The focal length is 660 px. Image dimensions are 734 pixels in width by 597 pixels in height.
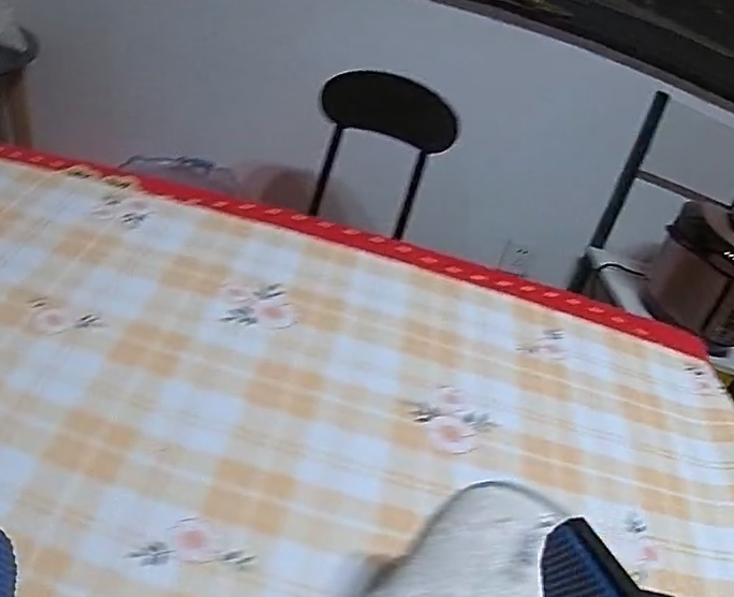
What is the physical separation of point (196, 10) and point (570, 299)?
3.225 ft

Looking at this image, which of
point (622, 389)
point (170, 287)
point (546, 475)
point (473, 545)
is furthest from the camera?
point (622, 389)

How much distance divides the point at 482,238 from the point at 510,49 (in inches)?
18.42

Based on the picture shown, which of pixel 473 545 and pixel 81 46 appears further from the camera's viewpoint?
pixel 81 46

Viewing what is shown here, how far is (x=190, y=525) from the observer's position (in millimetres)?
358

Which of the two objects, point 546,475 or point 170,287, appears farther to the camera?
point 170,287

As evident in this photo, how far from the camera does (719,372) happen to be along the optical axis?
56.96 inches

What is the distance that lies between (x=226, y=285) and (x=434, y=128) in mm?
665

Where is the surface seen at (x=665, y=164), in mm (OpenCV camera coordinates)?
(734, -330, 1477)

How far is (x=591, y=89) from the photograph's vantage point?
1378mm

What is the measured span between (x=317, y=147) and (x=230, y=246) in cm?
87.8

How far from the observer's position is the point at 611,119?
1.417 meters

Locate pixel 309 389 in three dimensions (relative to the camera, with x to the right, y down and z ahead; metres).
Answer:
(-0.041, 0.066, 0.479)

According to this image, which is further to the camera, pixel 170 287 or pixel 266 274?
pixel 266 274

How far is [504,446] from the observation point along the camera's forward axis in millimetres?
483

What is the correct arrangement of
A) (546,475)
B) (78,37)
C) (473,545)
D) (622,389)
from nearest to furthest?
(473,545) → (546,475) → (622,389) → (78,37)

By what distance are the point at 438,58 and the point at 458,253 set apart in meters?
0.491

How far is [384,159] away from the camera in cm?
146.5

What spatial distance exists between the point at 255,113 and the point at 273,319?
960 mm

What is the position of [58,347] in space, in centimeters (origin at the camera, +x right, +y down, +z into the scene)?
(-22.3, 3.4, 44.2)

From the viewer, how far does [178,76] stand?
4.338 ft

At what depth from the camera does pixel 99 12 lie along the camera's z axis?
122.2 centimetres

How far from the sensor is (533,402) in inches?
21.02
